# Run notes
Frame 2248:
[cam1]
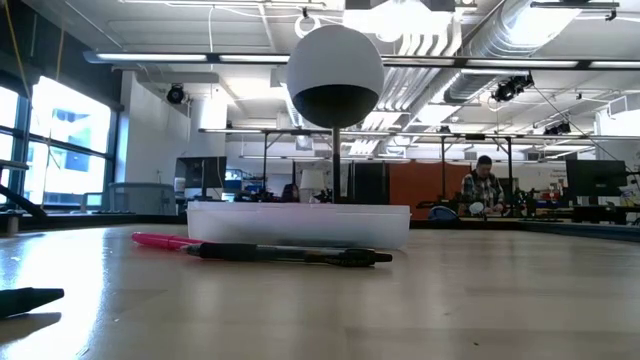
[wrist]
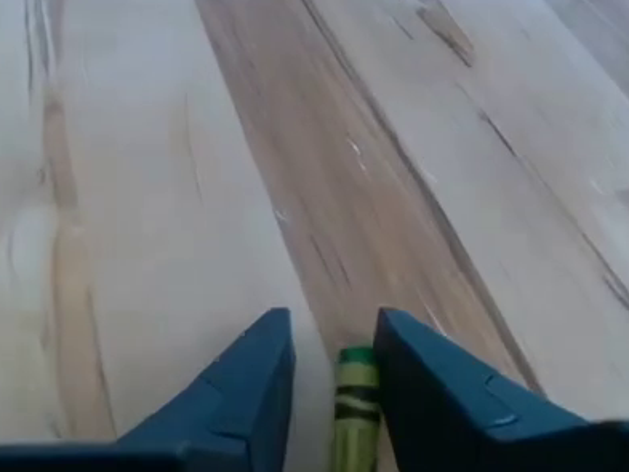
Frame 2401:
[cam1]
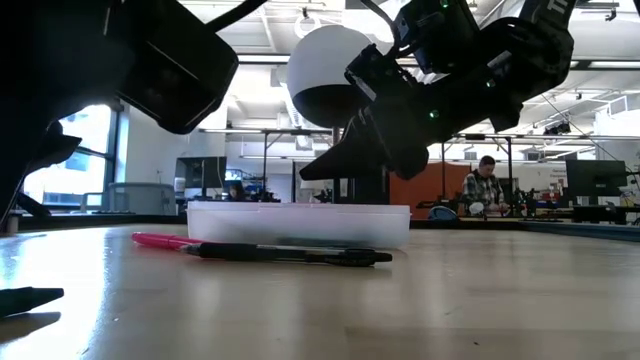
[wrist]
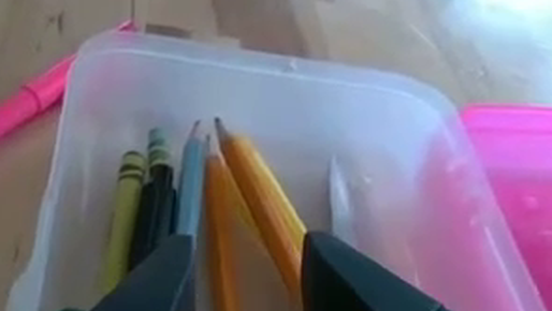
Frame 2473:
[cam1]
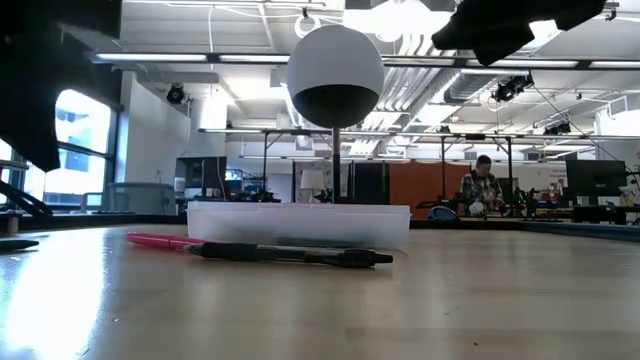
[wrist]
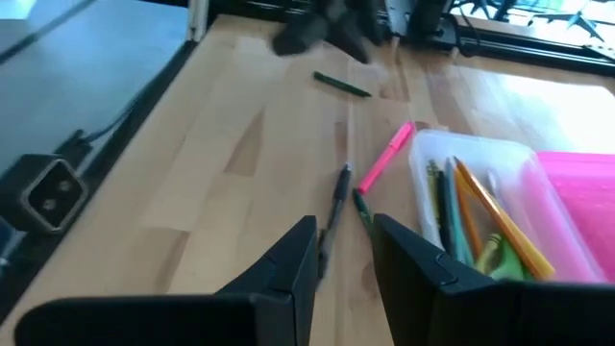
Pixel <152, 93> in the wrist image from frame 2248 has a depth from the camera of 11.5cm.
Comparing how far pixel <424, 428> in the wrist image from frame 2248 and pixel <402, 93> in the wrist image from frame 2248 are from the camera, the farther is pixel <402, 93> in the wrist image from frame 2248.
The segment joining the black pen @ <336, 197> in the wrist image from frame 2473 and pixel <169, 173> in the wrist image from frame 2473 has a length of 16.3cm.
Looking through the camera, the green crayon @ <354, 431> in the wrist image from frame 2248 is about 8.5cm away.
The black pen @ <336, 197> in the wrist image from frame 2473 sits 30.1cm from the camera.
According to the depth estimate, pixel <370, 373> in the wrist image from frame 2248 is 9.0cm from the camera.
